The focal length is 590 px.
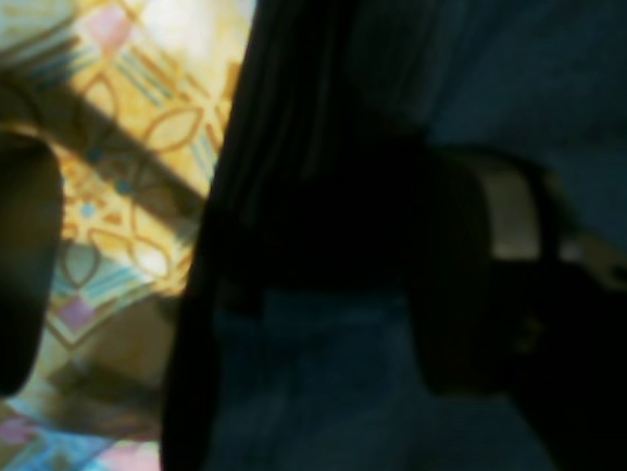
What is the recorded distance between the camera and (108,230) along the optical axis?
117 millimetres

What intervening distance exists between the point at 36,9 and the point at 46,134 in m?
0.022

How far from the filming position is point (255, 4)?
0.102 m

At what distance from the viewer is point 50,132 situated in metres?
0.105

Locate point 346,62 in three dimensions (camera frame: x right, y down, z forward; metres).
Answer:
(0.005, -0.028, 0.096)

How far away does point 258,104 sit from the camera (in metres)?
0.105

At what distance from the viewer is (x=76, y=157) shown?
10.8cm

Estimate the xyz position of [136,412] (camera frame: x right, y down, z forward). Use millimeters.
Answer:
(-42, 42, 136)

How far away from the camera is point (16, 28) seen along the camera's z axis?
9.5 centimetres

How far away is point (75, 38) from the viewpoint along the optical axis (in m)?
0.098

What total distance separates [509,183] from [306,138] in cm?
3.5

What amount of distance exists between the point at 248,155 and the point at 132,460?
8.6 centimetres

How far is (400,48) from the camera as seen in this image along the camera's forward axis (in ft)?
0.323

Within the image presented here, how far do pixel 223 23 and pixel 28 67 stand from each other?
0.116 feet

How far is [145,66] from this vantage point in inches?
4.08

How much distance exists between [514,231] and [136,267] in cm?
7.7

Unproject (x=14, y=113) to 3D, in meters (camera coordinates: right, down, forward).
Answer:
(-0.054, -0.022, 0.102)
